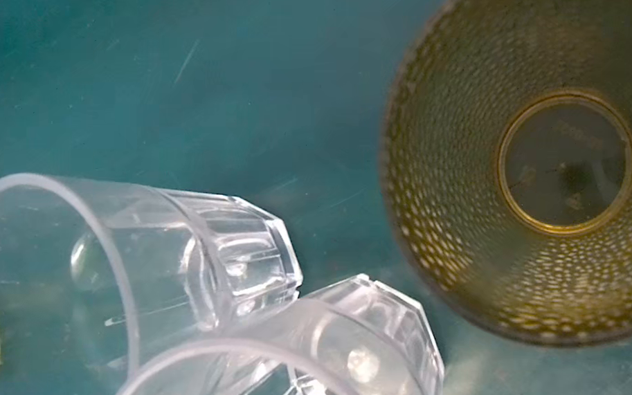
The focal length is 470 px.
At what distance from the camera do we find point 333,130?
20.1cm

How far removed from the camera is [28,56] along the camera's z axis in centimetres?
30.5

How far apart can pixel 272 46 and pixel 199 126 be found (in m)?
0.053

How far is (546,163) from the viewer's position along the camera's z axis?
0.152 m

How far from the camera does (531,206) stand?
6.09 inches

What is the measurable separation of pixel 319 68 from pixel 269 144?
0.128ft

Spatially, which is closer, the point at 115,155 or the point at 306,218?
the point at 306,218

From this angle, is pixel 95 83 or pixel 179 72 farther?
pixel 95 83

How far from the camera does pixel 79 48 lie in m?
0.283

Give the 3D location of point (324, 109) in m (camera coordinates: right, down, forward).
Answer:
(0.006, -0.035, 0.203)

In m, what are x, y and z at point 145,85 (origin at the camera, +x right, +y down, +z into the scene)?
(-0.081, -0.052, 0.257)

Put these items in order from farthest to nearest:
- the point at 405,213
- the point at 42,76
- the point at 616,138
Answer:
the point at 42,76, the point at 616,138, the point at 405,213

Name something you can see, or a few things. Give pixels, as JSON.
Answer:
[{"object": "brown dotted glass", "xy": [576, 147]}]

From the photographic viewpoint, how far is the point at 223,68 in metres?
0.231

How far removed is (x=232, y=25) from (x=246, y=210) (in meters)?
0.080

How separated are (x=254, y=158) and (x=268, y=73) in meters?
0.036

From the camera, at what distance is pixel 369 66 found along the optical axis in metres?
0.191

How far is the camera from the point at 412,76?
0.100 m
